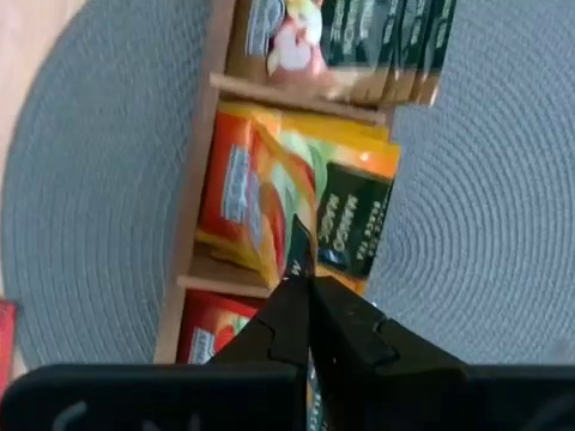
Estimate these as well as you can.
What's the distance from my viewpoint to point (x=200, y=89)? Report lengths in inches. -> Depth: 7.6 in.
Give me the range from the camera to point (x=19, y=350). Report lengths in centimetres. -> 18.8 cm, roughly.
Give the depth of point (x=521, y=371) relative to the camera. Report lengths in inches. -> About 1.4 in.
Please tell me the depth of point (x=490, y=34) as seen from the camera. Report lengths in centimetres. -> I'd estimate 22.0 cm.
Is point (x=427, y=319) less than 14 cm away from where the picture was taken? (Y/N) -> N
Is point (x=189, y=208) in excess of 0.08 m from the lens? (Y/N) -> Y
